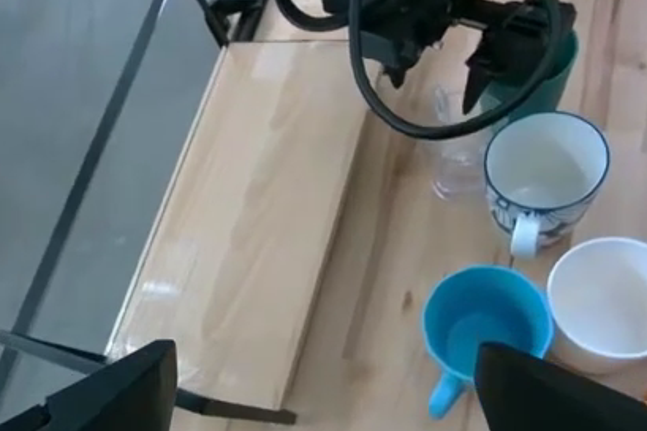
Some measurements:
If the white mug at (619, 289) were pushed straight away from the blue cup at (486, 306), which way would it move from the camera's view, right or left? right
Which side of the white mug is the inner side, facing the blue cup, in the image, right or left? left
